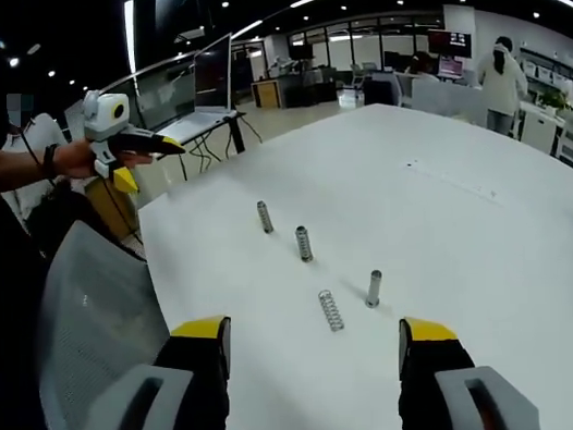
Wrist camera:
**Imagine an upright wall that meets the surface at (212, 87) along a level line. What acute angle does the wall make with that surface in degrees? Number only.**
12

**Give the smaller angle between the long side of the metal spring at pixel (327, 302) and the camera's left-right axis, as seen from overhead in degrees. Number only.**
78

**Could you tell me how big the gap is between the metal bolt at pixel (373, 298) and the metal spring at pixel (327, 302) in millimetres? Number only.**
34

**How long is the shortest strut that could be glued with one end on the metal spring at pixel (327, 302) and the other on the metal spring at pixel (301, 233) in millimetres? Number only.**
58

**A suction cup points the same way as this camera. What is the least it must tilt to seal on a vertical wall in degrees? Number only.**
37

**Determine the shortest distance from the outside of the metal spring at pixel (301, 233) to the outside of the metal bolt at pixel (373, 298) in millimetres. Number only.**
101

